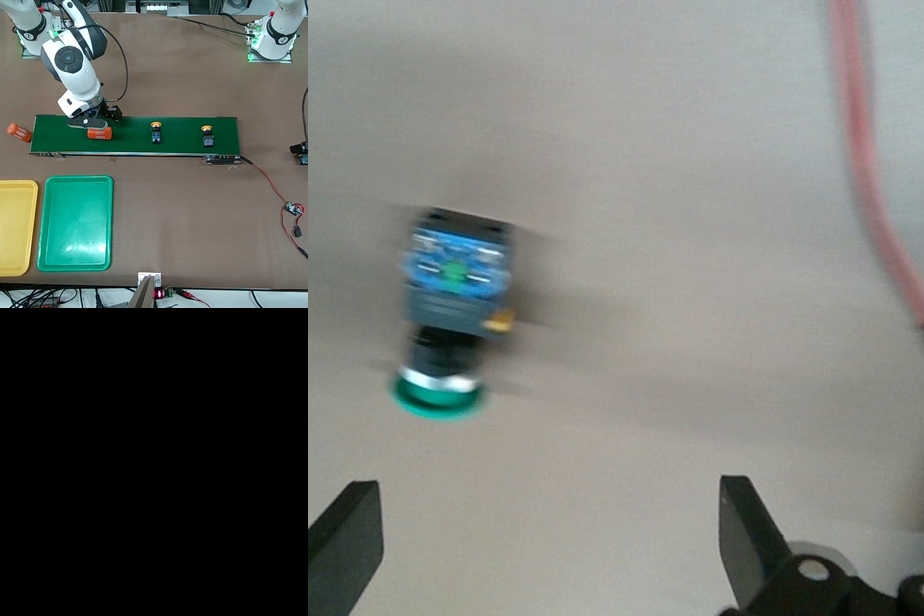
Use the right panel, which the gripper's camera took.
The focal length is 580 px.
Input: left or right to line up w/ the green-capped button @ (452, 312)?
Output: left
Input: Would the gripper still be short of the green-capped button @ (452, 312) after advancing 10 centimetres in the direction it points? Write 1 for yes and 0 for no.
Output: 0
